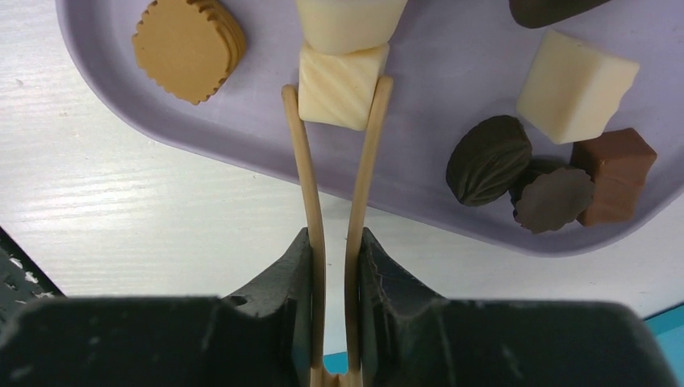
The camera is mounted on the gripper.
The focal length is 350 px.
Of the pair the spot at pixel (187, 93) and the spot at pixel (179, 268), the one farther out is the spot at pixel (179, 268).
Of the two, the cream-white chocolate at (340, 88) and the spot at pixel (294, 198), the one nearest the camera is the cream-white chocolate at (340, 88).
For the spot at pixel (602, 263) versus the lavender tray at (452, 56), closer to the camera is the lavender tray at (452, 56).
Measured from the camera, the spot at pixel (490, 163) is 12.4 centimetres away.
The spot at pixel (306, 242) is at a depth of 12.1 centimetres.
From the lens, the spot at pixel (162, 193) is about 15.7 centimetres away.
